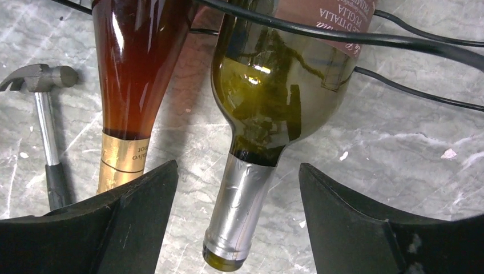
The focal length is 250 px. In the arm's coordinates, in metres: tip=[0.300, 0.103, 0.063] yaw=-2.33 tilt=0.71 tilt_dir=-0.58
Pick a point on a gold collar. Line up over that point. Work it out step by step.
Gold collar: pixel (122, 160)
Where the gripper would land: (236, 166)
Gap right in the picture ≈ -0.076 m
Gap up in the picture ≈ 0.001 m
Picture right, in the arm's axes = (cos(yaw), sin(yaw)) = (cos(-2.33), sin(-2.33)) = (-0.688, -0.725)
Picture up, in the arm's axes = (-sin(yaw), cos(yaw)) = (0.725, -0.688)
Move = gap right · picture right + gap up · picture up = -0.076 · (-0.688, -0.725) + 0.001 · (0.725, -0.688) = (0.053, 0.054) m
Goal = tip + move = (0.300, 0.103) + (0.053, 0.054) = (0.353, 0.157) m
Distance to move = √(0.053² + 0.054²) = 0.076 m
Lined up to begin with (within 0.02 m)? 0.076 ≥ 0.02, so no
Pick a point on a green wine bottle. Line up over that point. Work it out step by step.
Green wine bottle: pixel (274, 85)
Where the gripper would land: (236, 166)
Gap right in the picture ≈ 0.022 m
Gap up in the picture ≈ 0.048 m
Picture right, in the arm's axes = (cos(yaw), sin(yaw)) = (cos(-2.33), sin(-2.33)) = (-0.688, -0.725)
Picture up, in the arm's axes = (-sin(yaw), cos(yaw)) = (0.725, -0.688)
Move = gap right · picture right + gap up · picture up = 0.022 · (-0.688, -0.725) + 0.048 · (0.725, -0.688) = (0.020, -0.049) m
Goal = tip + move = (0.300, 0.103) + (0.020, -0.049) = (0.320, 0.054) m
Distance to move = √(0.020² + (-0.049)²) = 0.053 m
Lined up to begin with (within 0.02 m)? 0.053 ≥ 0.02, so no
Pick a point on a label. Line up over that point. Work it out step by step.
Label: pixel (337, 13)
Where the gripper would land: (236, 166)
Gap right in the picture ≈ 0.048 m
Gap up in the picture ≈ 0.076 m
Picture right, in the arm's axes = (cos(yaw), sin(yaw)) = (cos(-2.33), sin(-2.33)) = (-0.688, -0.725)
Picture up, in the arm's axes = (-sin(yaw), cos(yaw)) = (0.725, -0.688)
Move = gap right · picture right + gap up · picture up = 0.048 · (-0.688, -0.725) + 0.076 · (0.725, -0.688) = (0.022, -0.087) m
Goal = tip + move = (0.300, 0.103) + (0.022, -0.087) = (0.322, 0.016) m
Distance to move = √(0.022² + (-0.087)²) = 0.090 m
Lined up to begin with (within 0.02 m)? 0.090 ≥ 0.02, so no
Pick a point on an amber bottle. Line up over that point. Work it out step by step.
Amber bottle: pixel (137, 63)
Where the gripper would land: (236, 166)
Gap right in the picture ≈ -0.057 m
Gap up in the picture ≈ 0.060 m
Picture right, in the arm's axes = (cos(yaw), sin(yaw)) = (cos(-2.33), sin(-2.33)) = (-0.688, -0.725)
Picture up, in the arm's axes = (-sin(yaw), cos(yaw)) = (0.725, -0.688)
Move = gap right · picture right + gap up · picture up = -0.057 · (-0.688, -0.725) + 0.060 · (0.725, -0.688) = (0.083, 0.000) m
Goal = tip + move = (0.300, 0.103) + (0.083, 0.000) = (0.383, 0.103) m
Distance to move = √(0.083² + 0.000²) = 0.083 m
Lined up to begin with (within 0.02 m)? 0.083 ≥ 0.02, so no
